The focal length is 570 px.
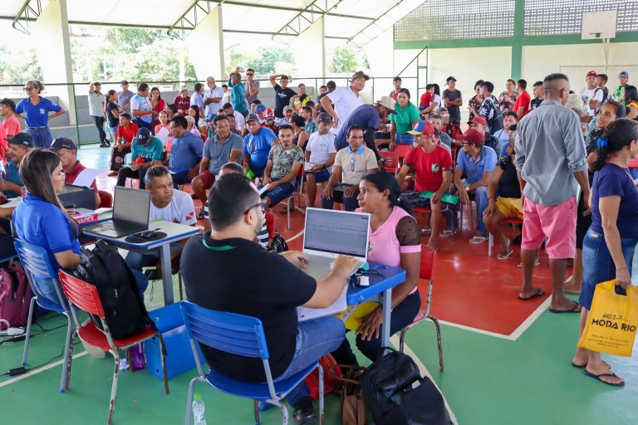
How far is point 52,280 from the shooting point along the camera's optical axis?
3216 mm

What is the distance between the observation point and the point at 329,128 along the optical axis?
6.95m

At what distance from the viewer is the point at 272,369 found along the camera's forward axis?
7.60 ft

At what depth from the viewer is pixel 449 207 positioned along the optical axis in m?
5.98

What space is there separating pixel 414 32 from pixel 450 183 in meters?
17.3

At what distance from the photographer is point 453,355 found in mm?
3497

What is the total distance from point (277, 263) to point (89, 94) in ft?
43.6

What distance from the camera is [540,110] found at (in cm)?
394

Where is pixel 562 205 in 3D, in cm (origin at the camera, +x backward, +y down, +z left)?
(-391, -5, -167)

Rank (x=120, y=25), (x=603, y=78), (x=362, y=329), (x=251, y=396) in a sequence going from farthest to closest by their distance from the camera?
(x=120, y=25) → (x=603, y=78) → (x=362, y=329) → (x=251, y=396)

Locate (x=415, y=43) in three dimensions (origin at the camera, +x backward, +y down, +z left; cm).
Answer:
(-2154, -639, -366)

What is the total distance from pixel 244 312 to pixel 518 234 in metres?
4.28

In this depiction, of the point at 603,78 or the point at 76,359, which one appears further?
the point at 603,78

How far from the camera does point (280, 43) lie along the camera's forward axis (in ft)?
68.2

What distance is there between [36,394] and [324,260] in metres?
1.83

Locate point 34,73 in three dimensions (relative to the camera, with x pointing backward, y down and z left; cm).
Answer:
(-2351, -575, 1176)

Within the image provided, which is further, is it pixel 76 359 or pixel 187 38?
pixel 187 38

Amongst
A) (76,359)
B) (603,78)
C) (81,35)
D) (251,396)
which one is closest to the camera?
(251,396)

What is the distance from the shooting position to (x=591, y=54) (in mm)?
17656

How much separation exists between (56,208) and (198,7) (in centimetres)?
1541

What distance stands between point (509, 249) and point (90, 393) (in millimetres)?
3894

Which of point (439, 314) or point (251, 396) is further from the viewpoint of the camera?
point (439, 314)

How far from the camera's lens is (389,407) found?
2474mm
